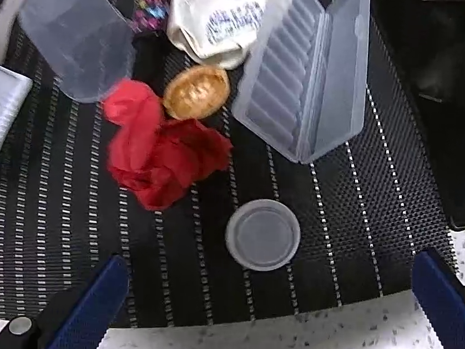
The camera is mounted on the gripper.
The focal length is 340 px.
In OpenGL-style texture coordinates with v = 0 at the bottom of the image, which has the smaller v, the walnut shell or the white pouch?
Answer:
the walnut shell
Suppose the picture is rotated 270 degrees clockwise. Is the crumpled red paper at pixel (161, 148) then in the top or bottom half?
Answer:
bottom
